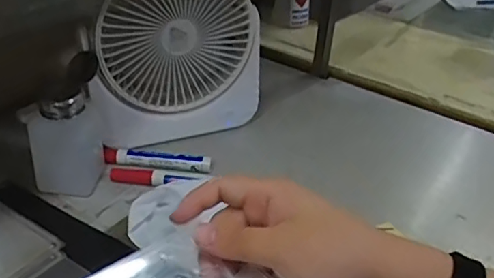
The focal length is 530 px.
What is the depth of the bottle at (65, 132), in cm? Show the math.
Edge pixels: (78, 53), (88, 196)
Real span ≈ 13.6 cm
Span in the image = √((88 - 78)² + (196 - 53)²) = 143 px
Distance = focal length · real span / span in the image = 530 · 13.6 / 143 = 50.4 cm
